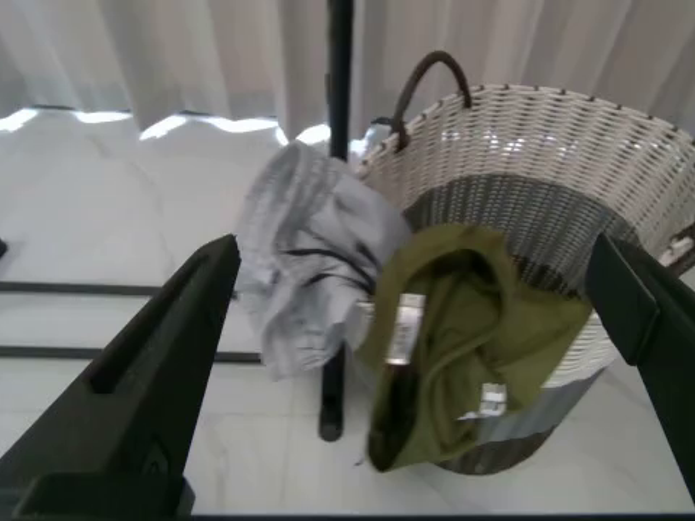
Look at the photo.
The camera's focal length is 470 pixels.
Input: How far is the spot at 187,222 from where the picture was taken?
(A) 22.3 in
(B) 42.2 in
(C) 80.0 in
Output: (B) 42.2 in
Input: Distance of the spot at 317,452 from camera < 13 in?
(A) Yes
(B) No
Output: (B) No
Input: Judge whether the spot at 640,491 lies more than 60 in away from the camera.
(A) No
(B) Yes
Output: (A) No
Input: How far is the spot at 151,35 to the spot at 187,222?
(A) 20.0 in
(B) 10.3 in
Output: (A) 20.0 in
